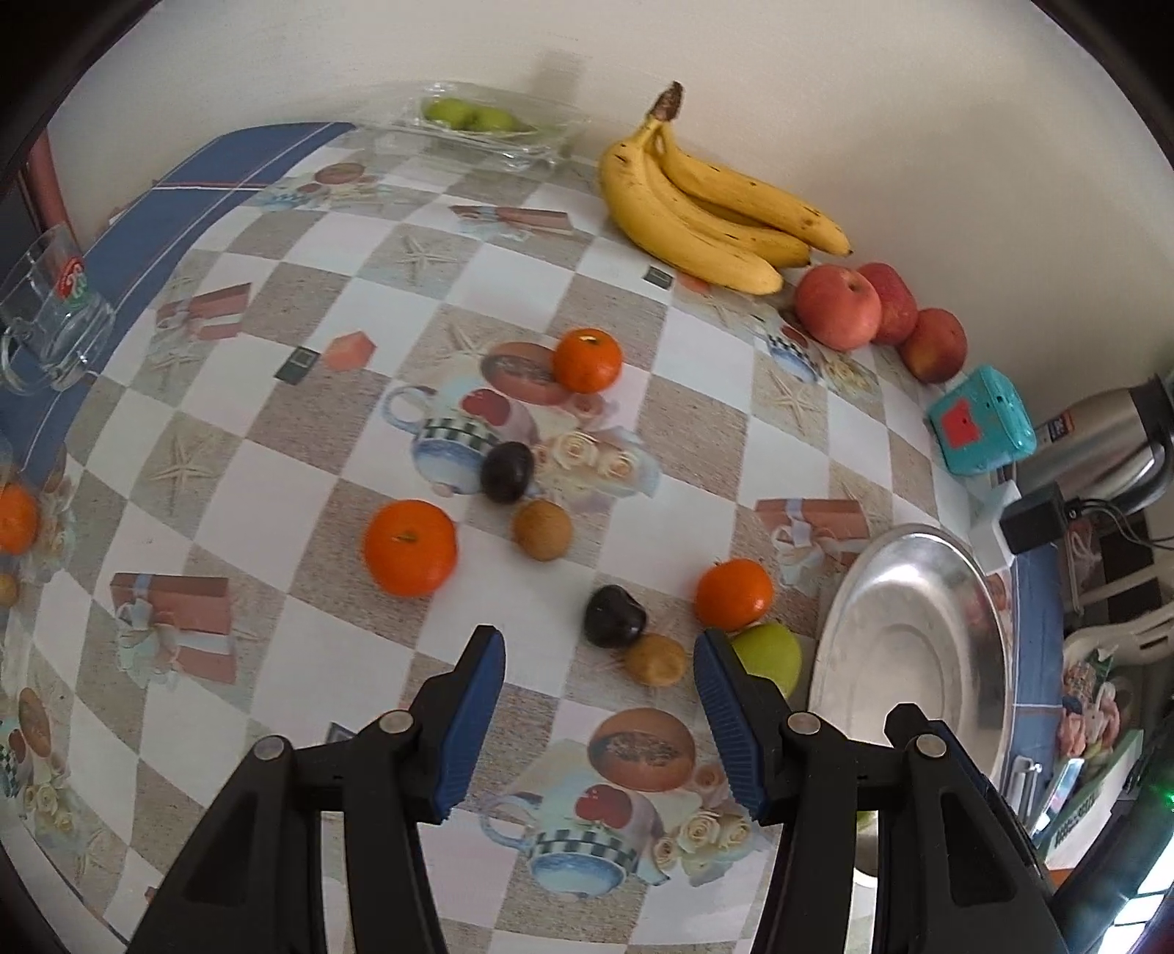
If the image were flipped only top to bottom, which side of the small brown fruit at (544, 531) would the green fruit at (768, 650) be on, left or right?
right
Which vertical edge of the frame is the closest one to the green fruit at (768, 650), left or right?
right
